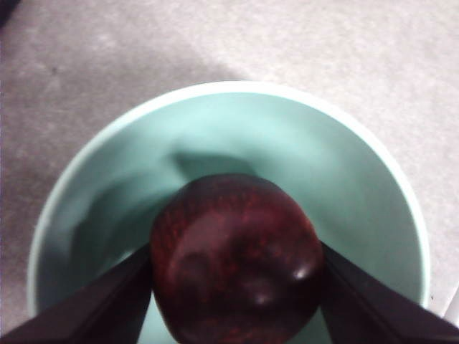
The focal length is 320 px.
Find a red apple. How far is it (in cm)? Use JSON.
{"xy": [238, 258], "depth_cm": 9.3}
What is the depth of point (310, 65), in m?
0.160
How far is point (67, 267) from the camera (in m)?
0.103
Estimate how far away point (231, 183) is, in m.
0.110
